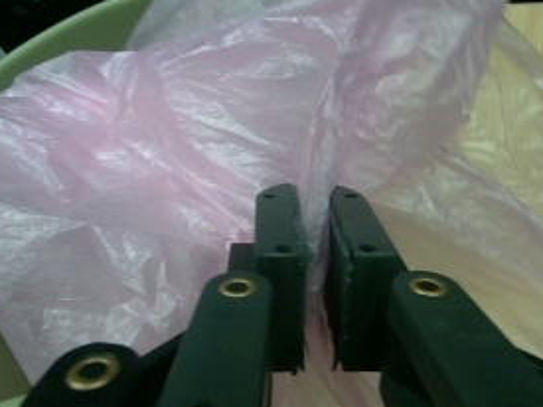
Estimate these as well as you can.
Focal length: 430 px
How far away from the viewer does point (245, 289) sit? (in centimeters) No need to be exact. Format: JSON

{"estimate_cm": 7}

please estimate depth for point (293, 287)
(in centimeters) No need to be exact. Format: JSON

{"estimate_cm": 8}

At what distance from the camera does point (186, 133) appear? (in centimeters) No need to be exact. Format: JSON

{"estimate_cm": 14}

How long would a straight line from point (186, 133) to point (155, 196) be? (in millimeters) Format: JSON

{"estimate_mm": 24}

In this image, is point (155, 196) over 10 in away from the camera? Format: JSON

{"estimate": false}

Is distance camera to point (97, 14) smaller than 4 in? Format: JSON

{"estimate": false}

